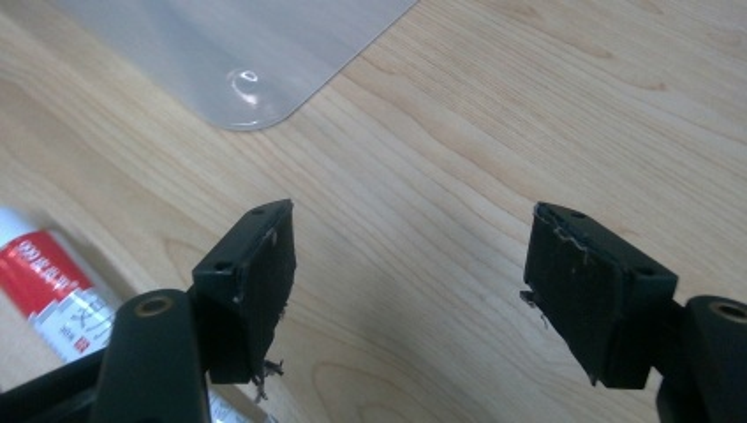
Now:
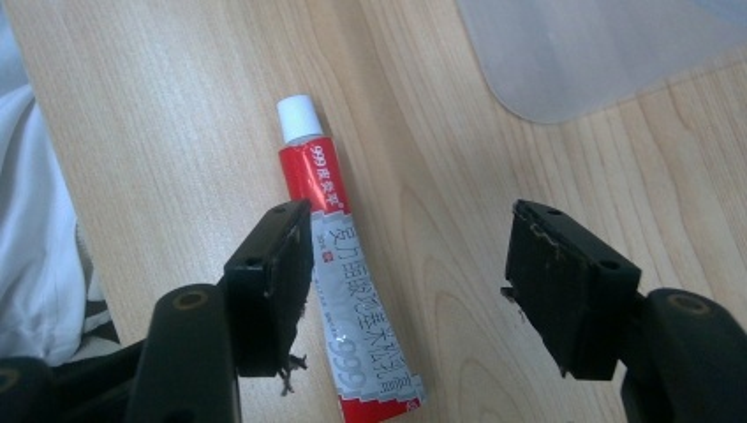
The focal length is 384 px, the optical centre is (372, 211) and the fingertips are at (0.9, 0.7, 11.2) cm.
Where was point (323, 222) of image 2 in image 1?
[61, 311]
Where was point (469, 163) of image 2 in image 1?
[221, 188]
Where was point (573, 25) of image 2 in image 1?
[216, 19]
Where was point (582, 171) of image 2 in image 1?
[326, 143]
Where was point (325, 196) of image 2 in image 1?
[52, 284]
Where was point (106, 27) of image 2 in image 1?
out of view
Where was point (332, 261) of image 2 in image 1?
[88, 346]
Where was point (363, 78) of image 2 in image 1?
[83, 171]
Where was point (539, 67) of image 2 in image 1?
[227, 73]
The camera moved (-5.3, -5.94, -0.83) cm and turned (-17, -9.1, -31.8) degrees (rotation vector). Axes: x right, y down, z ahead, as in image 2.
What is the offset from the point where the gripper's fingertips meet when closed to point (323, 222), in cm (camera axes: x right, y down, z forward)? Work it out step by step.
In image 1: (61, 311)
Lens distortion: small
Without the rotation = (61, 311) rotated by (17, 9.1, 31.8) degrees = (166, 48)
Parallax in y = 48 − 222 = -174 px
Pixels from centre = 48 − 211 = -163 px
Depth = (focal length × move down − pixels from centre × move ahead) / parallax = (384 × (-5.94) − (-163) × (-0.83)) / (-174) = (-2280.96 − 135.29) / (-174) = -2416.25 / (-174) = 13.9 cm
Right of the camera = (x − centre x) × depth / focal length = (323 − 372) × 13.9 / 384 = -1.8 cm
Down from the camera = (y − centre y) × depth / focal length = (222 − 211) × 13.9 / 384 = 0.4 cm
From the fingertips = (right, down, depth) − fingertips = (-1.8, 0.4, 13.9) − (0.9, 0.7, 11.2) = (-2.7, -0.3, 2.7) cm
If I closed now, would that point be between the fingertips? no
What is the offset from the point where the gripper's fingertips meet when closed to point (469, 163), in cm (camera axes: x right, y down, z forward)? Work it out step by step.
In image 1: (221, 188)
Lens distortion: small
Without the rotation = (221, 188) rotated by (17, 9.1, 31.8) degrees = (343, 12)
Parallax in y = 12 − 163 = -151 px
Pixels from centre = 12 − 211 = -199 px
Depth = (focal length × move down − pixels from centre × move ahead) / parallax = (384 × (-5.94) − (-199) × (-0.83)) / (-151) = (-2280.96 − 165.17) / (-151) = -2446.13 / (-151) = 16.2 cm
Right of the camera = (x − centre x) × depth / focal length = (469 − 372) × 16.2 / 384 = 4.1 cm
Down from the camera = (y − centre y) × depth / focal length = (163 − 211) × 16.2 / 384 = -2.0 cm
From the fingertips = (right, down, depth) − fingertips = (4.1, -2.0, 16.2) − (0.9, 0.7, 11.2) = (3.2, -2.7, 5.0) cm
If I closed now, would that point be between the fingertips? no
